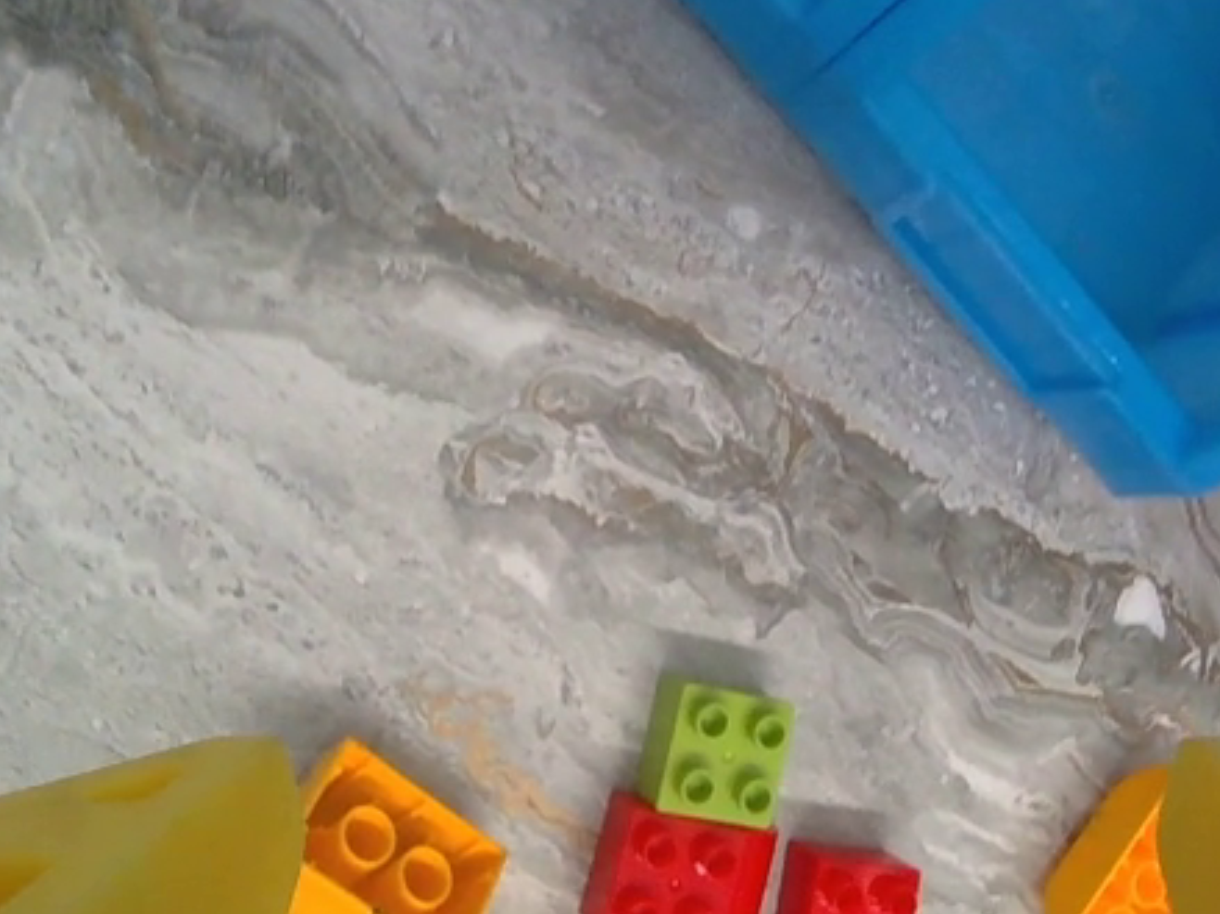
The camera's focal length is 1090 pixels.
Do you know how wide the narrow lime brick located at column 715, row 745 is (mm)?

35 millimetres.

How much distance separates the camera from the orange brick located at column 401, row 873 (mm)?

235 millimetres.

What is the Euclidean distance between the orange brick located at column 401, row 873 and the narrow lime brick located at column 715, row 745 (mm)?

80 millimetres.

